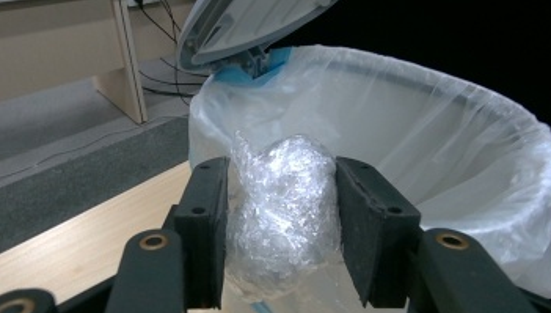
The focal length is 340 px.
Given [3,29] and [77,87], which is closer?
[3,29]

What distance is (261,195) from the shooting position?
0.326ft

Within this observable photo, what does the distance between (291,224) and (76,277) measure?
1.250 ft

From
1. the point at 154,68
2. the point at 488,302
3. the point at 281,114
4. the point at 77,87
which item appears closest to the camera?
the point at 488,302

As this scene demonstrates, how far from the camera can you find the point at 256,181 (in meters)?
0.104

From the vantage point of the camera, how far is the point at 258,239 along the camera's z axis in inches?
3.58

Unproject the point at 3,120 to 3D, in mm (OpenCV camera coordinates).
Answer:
(-1424, -190, 1690)

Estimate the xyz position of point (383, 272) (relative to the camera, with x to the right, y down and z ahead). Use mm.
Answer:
(24, 26, 78)

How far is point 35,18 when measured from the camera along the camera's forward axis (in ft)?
3.926

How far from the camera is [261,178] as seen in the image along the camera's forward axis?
0.345ft

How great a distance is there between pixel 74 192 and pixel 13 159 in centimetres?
40.1

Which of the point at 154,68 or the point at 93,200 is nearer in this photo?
the point at 93,200

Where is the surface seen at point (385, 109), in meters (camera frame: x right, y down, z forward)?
(0.097, -0.042, 0.310)

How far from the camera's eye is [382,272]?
7.8cm

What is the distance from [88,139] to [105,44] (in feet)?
1.575

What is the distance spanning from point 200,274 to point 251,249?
0.060 ft

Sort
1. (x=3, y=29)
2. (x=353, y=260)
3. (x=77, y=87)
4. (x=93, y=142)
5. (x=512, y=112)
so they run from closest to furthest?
(x=353, y=260)
(x=512, y=112)
(x=3, y=29)
(x=93, y=142)
(x=77, y=87)

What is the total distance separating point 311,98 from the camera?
1.048 ft

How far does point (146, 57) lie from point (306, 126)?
1.500 m

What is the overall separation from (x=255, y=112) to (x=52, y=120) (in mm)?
1862

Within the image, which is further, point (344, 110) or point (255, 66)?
point (344, 110)

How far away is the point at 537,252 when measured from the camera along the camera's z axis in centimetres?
15.6

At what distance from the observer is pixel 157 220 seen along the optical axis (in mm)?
448
